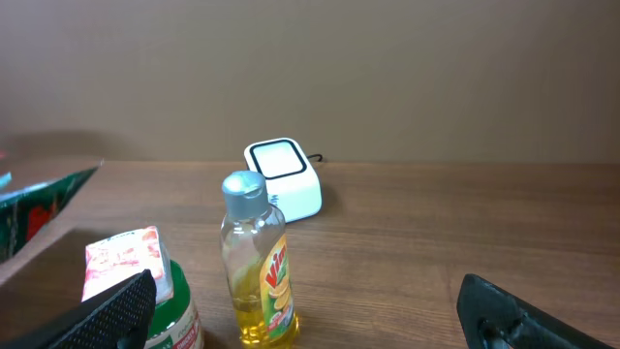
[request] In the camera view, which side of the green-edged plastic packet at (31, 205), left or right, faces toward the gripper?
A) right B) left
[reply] A) right
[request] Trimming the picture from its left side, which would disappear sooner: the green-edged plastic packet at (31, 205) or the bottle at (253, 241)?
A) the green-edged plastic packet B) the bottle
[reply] A) the green-edged plastic packet
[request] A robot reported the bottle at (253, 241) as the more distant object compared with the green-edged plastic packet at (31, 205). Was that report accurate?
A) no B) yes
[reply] A) no
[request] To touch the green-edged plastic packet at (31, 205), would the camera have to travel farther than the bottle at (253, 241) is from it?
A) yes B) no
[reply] A) yes
